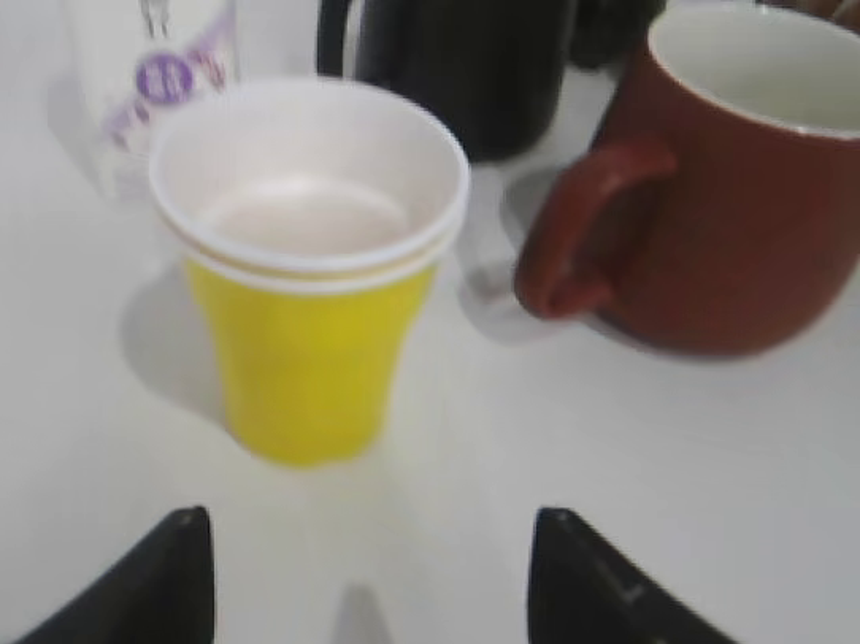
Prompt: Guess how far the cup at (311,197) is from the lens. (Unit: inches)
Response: 8.1

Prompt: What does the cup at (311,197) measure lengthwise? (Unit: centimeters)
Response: 8.9

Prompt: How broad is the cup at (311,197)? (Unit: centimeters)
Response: 6.1

